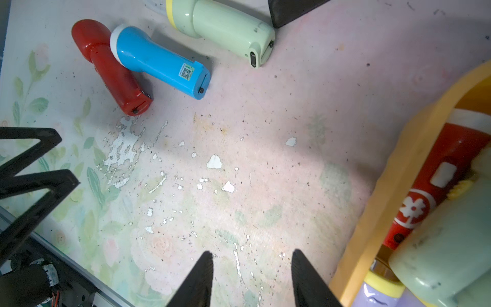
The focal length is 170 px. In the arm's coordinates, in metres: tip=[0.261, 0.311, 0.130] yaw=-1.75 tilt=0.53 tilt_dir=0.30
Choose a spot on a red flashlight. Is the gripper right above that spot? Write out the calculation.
Red flashlight: pixel (91, 34)
Going straight down, the gripper lands at: (273, 203)
Gap right in the picture: about -0.225 m
Gap up in the picture: about 0.195 m
Picture right, in the arm's axes = (cos(yaw), sin(yaw)) = (cos(-1.75), sin(-1.75)) = (-0.178, -0.984)
Picture up, in the arm's axes = (-sin(yaw), cos(yaw)) = (0.984, -0.178)
Move = gap right * picture right + gap up * picture up = -0.225 * (-0.178, -0.984) + 0.195 * (0.984, -0.178) = (0.232, 0.187) m
New position = tip + move = (0.261, 0.311) + (0.232, 0.187) = (0.493, 0.498) m
Distance to move = sqrt(0.232^2 + 0.187^2) = 0.298 m
Lined up (within 0.02 m)? 0.298 >= 0.02, so no
